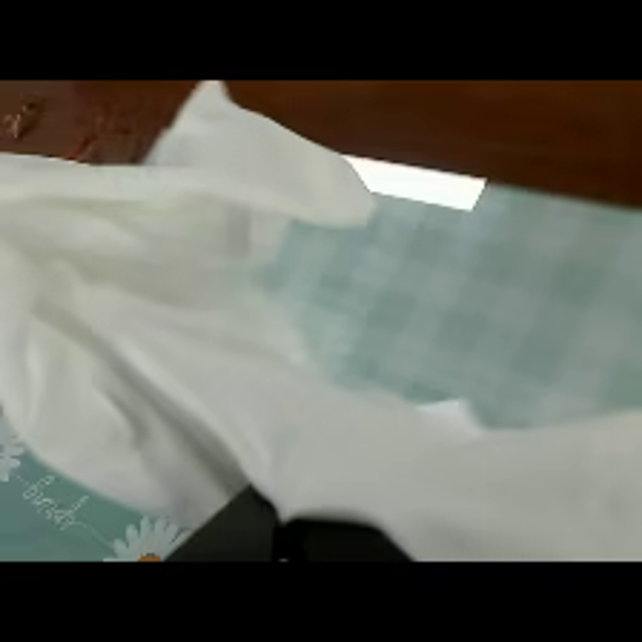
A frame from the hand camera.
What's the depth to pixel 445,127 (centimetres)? 72.5 centimetres
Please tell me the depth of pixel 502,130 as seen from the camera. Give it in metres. 0.690 metres
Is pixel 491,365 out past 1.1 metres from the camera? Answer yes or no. no
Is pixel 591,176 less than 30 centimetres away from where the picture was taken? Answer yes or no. no
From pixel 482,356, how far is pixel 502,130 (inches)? 10.2 inches
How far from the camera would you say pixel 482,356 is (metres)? 0.599 metres
